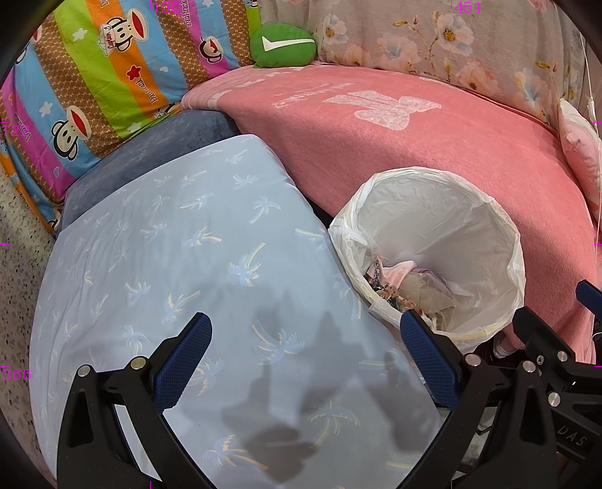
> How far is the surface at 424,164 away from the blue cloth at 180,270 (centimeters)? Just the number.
37.5
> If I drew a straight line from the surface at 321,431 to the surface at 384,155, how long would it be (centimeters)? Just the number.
38.2
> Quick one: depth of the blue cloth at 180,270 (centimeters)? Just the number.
25.4
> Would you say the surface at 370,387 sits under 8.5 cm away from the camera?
no
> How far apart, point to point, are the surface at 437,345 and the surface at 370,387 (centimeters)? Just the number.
11.6
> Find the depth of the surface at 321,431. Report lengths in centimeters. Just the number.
14.2
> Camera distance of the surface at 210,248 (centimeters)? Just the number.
27.1
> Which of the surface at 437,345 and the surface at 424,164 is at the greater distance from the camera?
surface at 424,164
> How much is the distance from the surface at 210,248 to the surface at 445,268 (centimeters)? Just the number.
39.2
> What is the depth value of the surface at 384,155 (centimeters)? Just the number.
34.9
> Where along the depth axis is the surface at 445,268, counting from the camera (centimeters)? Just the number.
37.4
